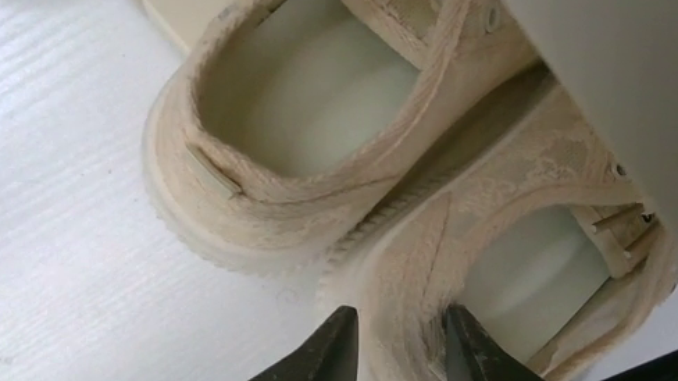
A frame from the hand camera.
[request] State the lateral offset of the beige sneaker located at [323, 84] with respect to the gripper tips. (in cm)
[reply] left 2.6 centimetres
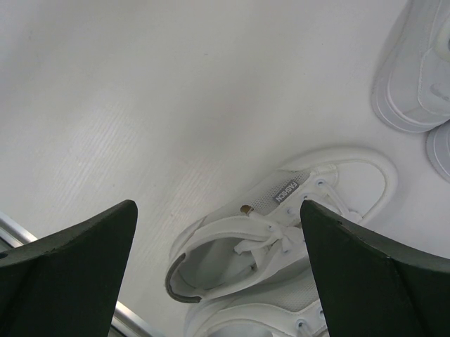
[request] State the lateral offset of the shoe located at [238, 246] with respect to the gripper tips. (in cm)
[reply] right 1.5 centimetres
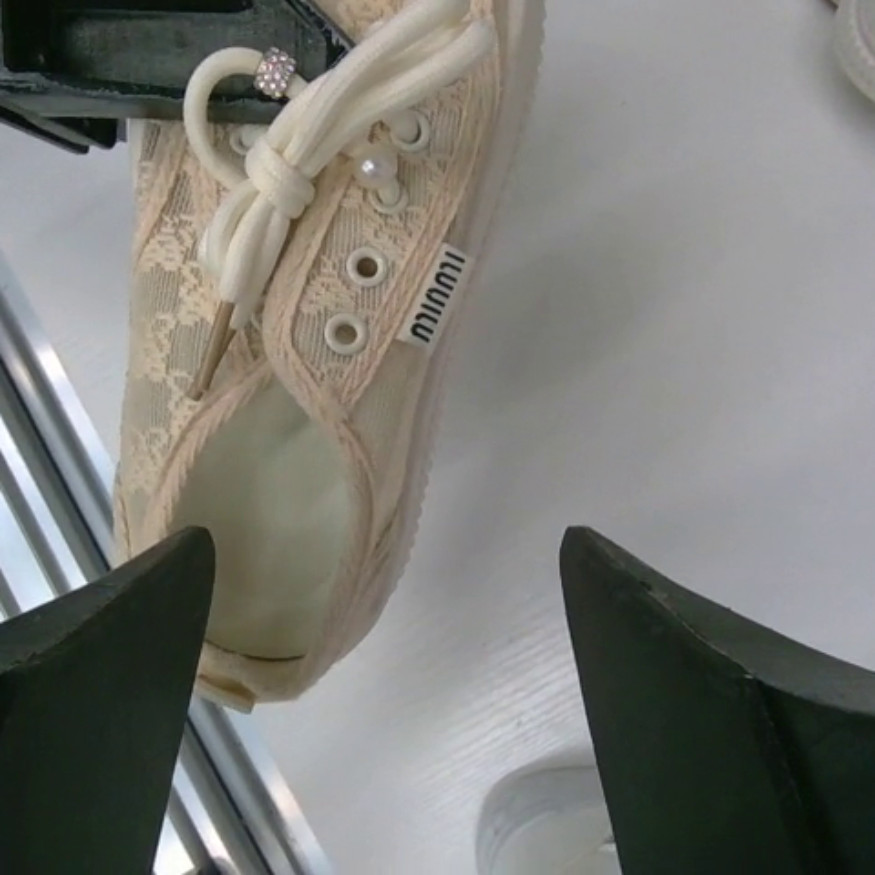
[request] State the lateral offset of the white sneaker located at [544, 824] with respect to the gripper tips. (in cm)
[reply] right 6.2 centimetres
